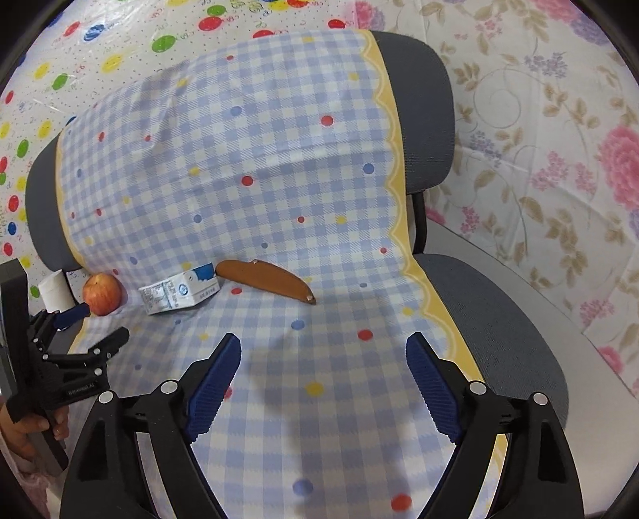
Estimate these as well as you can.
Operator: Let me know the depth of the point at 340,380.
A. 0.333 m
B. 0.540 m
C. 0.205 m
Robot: C.
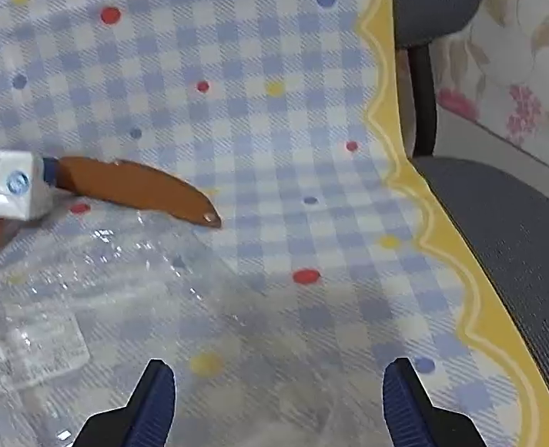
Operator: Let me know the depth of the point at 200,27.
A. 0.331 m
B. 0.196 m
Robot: A.
